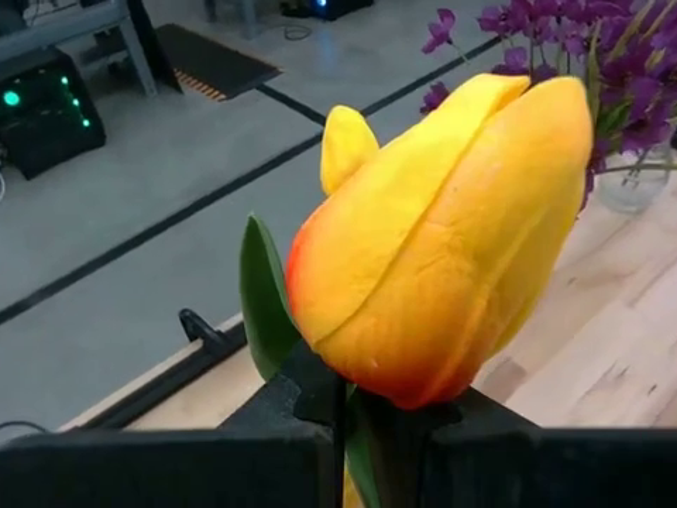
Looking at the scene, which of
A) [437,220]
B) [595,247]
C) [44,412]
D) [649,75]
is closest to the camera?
[437,220]

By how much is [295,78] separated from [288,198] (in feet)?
3.662

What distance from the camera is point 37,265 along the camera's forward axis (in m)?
1.812

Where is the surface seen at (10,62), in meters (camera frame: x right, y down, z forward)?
(-1.549, -0.904, 2.042)

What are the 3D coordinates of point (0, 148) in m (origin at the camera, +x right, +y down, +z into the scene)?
(-1.855, -0.578, 2.369)

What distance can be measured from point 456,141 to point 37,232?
7.661ft

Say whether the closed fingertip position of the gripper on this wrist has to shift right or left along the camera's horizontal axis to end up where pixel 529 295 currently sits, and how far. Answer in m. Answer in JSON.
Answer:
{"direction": "right", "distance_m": 0.029}

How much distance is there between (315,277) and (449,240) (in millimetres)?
22

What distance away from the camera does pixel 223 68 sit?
2.922 metres

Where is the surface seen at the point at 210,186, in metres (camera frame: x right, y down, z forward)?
(-0.595, -0.311, 2.088)

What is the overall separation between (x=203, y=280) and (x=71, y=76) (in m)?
1.330

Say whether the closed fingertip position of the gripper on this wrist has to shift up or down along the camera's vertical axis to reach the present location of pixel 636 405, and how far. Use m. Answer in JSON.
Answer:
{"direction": "down", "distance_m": 0.125}

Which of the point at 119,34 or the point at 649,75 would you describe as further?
the point at 119,34

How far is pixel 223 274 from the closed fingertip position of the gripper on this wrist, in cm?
166.8

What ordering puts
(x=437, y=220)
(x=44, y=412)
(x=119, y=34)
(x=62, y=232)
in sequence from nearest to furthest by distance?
(x=437, y=220), (x=44, y=412), (x=62, y=232), (x=119, y=34)

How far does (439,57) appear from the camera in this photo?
9.227 ft

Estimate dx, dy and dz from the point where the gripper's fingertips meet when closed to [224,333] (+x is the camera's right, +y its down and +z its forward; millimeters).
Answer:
(-131, 70, 398)

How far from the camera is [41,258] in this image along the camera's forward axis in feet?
6.022

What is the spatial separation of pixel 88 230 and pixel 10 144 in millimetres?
680

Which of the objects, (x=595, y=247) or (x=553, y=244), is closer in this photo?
(x=553, y=244)

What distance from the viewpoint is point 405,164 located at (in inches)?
2.87

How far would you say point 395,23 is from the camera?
3.206 m

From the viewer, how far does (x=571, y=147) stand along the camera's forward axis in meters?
0.070

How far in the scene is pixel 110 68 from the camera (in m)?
2.923

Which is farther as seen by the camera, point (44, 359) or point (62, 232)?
point (62, 232)

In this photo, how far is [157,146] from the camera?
235.3cm

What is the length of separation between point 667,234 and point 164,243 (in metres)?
1.695
